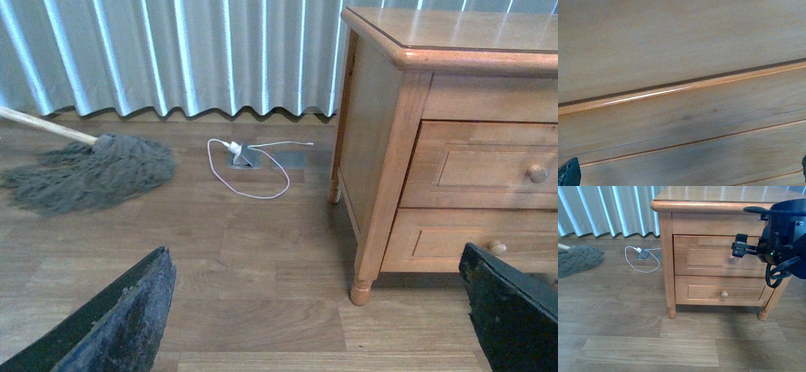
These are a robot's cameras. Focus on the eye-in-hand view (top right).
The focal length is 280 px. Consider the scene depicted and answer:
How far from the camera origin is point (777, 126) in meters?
0.129

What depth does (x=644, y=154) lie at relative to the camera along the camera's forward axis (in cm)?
12.5

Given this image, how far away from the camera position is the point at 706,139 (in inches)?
4.94

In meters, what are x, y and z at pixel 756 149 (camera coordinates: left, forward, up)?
(-0.038, 0.143, -0.029)

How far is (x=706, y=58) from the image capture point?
8.7 cm

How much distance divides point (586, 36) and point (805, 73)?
0.253 feet

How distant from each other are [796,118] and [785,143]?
0.075 ft

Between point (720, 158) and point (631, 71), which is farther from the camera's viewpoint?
point (720, 158)

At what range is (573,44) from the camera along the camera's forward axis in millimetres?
73

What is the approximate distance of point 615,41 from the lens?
75mm

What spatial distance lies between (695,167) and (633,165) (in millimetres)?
34

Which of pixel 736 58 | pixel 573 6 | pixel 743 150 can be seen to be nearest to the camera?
pixel 573 6

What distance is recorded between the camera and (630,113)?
10.1 centimetres

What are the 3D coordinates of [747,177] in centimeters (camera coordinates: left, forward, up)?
(-4.1, 17.3, -5.3)

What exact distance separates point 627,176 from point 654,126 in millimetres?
45

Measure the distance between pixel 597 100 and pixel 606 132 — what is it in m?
0.019

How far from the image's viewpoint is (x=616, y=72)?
0.278 feet

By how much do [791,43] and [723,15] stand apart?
2.7 centimetres

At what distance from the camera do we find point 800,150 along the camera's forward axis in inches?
6.10

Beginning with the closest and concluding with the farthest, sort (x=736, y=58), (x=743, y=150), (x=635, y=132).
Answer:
(x=736, y=58)
(x=635, y=132)
(x=743, y=150)

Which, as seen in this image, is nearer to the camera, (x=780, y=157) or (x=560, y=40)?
(x=560, y=40)

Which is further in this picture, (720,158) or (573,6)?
(720,158)

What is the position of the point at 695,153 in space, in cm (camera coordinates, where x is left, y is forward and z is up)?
(-0.6, 13.4, -2.9)
